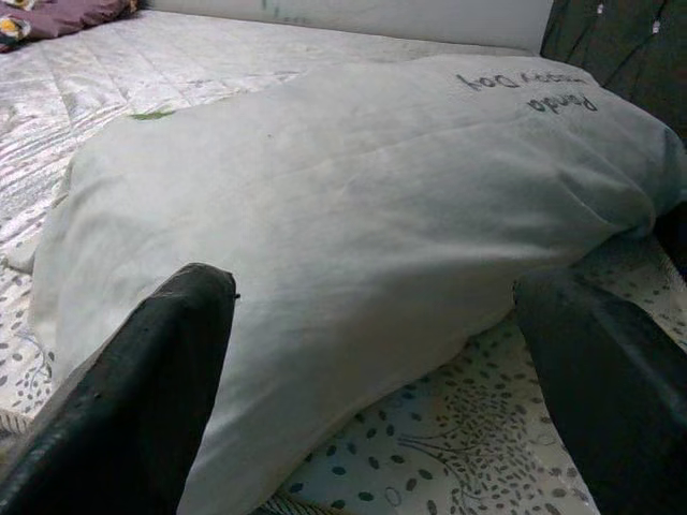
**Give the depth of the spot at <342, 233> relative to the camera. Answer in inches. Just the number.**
8.9

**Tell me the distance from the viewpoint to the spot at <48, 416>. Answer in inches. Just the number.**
2.2

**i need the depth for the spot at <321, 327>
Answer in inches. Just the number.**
7.8

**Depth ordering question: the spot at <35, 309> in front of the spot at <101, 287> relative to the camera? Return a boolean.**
False

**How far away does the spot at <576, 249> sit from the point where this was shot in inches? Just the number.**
13.0

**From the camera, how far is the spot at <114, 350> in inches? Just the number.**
2.5

